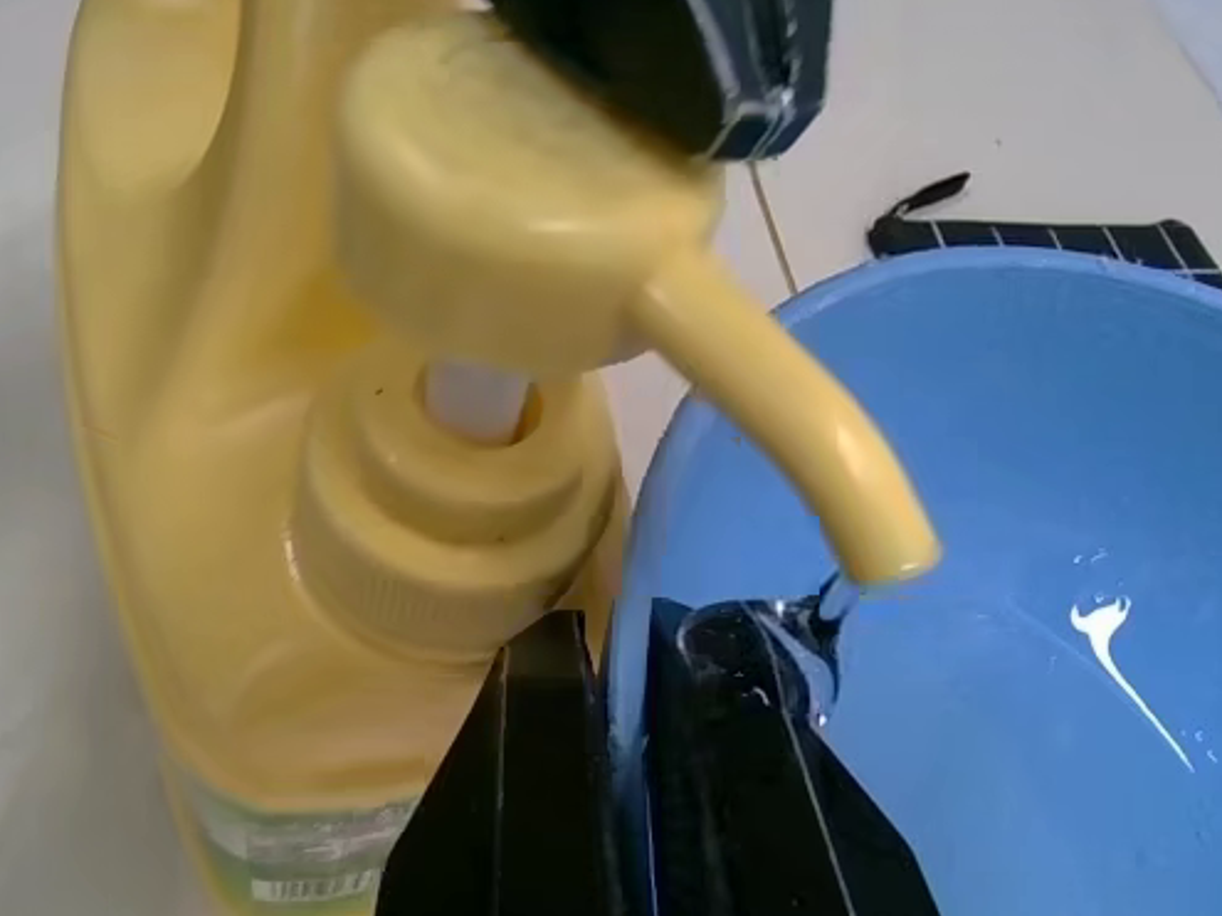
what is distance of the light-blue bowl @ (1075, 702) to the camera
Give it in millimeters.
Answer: 147 mm
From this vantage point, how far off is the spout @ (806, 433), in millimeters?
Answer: 63 mm
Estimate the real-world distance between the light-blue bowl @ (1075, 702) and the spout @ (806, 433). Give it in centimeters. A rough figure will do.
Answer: 11 cm
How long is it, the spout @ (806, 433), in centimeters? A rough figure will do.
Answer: 3 cm
